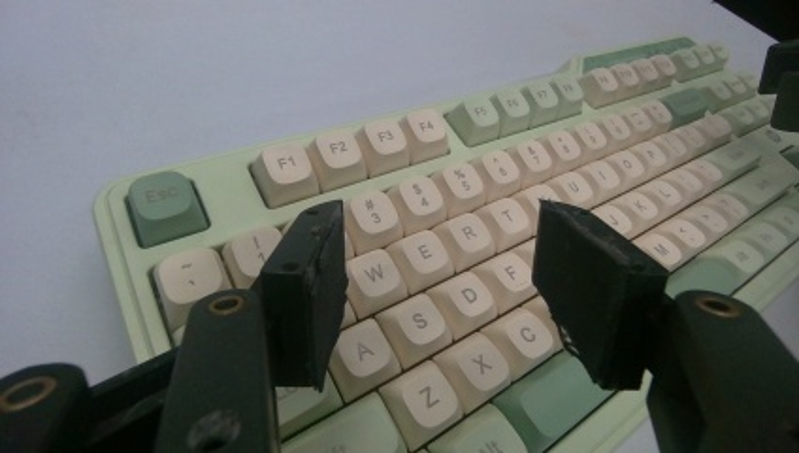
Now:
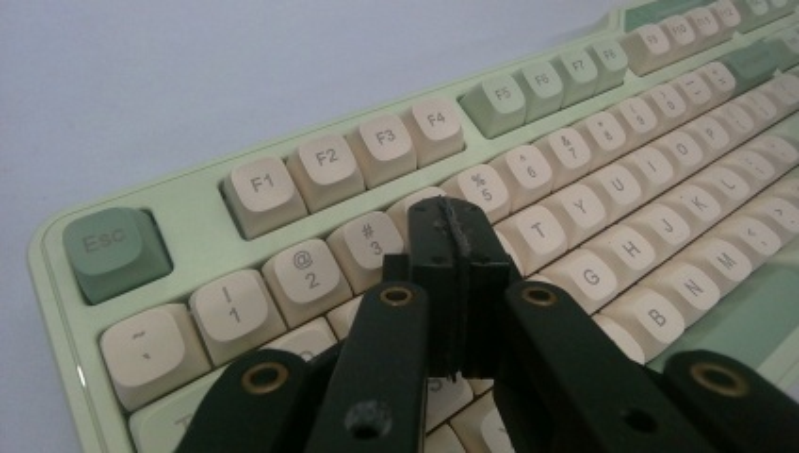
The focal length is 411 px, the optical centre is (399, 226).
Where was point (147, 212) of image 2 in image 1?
[191, 182]
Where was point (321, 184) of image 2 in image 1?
[332, 167]
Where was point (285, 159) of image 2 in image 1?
[305, 147]
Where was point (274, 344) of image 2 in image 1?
hidden
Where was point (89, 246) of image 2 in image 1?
[150, 198]
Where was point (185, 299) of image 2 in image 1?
[220, 248]
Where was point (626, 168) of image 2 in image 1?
[581, 175]
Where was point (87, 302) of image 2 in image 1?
[141, 246]
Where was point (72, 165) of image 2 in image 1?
[116, 154]
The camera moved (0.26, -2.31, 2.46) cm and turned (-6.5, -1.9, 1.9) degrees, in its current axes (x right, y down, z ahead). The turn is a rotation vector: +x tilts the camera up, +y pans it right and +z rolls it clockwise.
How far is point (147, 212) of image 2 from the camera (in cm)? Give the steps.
In image 1: (191, 182)
Lens distortion: small
Corrected for the turn = (191, 182) rotated by (6.5, 1.9, -1.9) degrees = (202, 142)
Disparity in y = 142 - 212 = -70 px
Pixels from centre = 142 - 226 = -84 px
Depth = (focal length * move down - pixels from centre * move ahead) / disparity = (411 * (-2.31) - (-84) * 2.46) / (-70) = (-949.41 - (-206.64)) / (-70) = -742.77 / (-70) = 10.6 cm
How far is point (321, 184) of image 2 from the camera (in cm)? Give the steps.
In image 1: (332, 167)
Lens distortion: small
Corrected for the turn = (332, 167) rotated by (6.5, 1.9, -1.9) degrees = (342, 121)
Disparity in y = 121 - 184 = -63 px
Pixels from centre = 121 - 226 = -105 px
Depth = (focal length * move down - pixels from centre * move ahead) / disparity = (411 * (-2.31) - (-105) * 2.46) / (-63) = (-949.41 - (-258.3)) / (-63) = -691.11 / (-63) = 11.0 cm
